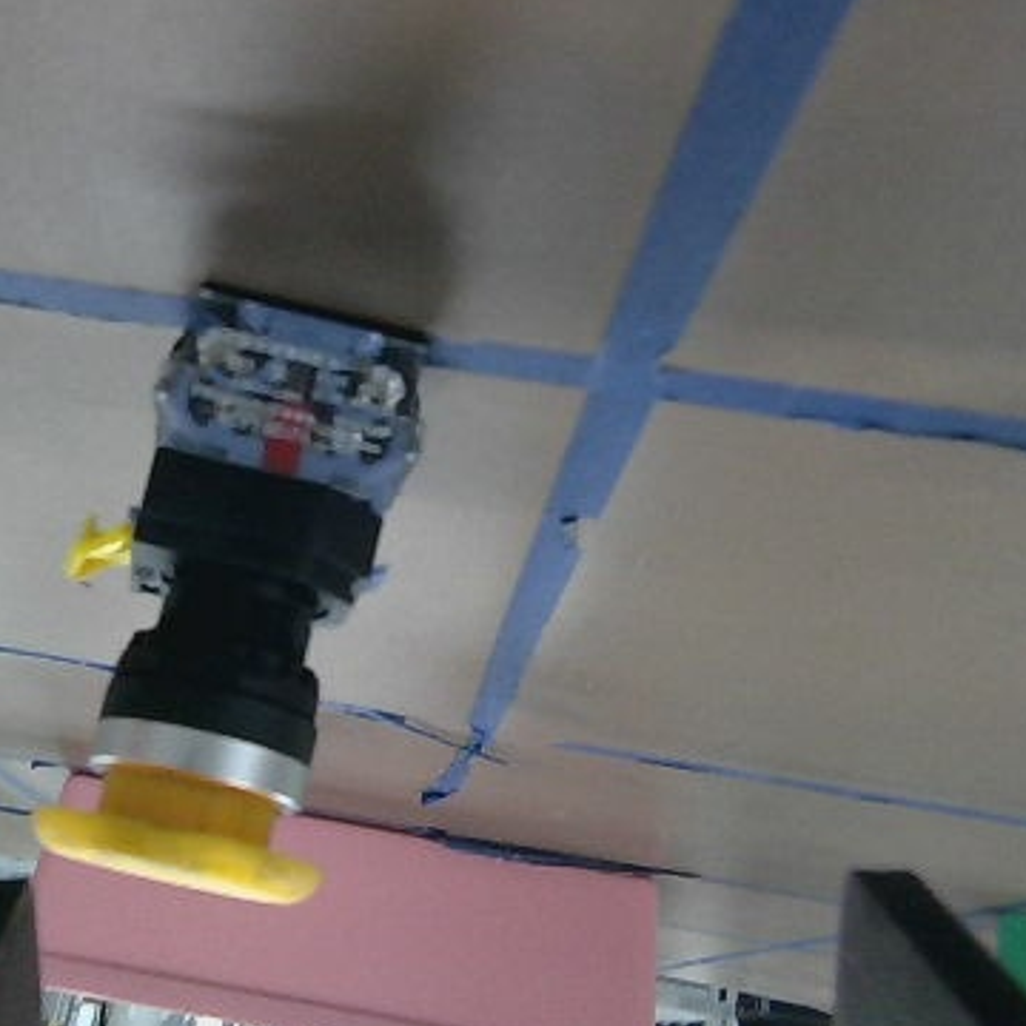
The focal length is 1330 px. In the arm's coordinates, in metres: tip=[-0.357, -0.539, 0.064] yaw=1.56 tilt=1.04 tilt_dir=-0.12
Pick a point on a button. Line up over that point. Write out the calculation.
Button: at (246, 636)
Where the gripper would land: (513, 343)
Gap right in the image ≈ -0.029 m
Gap up in the image ≈ -0.005 m
Image right, in the arm's axes = (cos(yaw), sin(yaw)) = (cos(1.56), sin(1.56)) = (0.011, 1.000)
Image up, in the arm's axes = (-sin(yaw), cos(yaw)) = (-1.000, 0.011)
Move = gap right · image right + gap up · image up = -0.029 · (0.011, 1.000) + (-0.005) · (-1.000, 0.011) = (0.005, -0.029) m
Goal = tip + move = (-0.357, -0.539) + (0.005, -0.029) = (-0.352, -0.568) m
Length of the move = √(0.005² + (-0.029)²) = 0.029 m
Lined up before moving (within 0.02 m)? 0.029 ≥ 0.02, so no
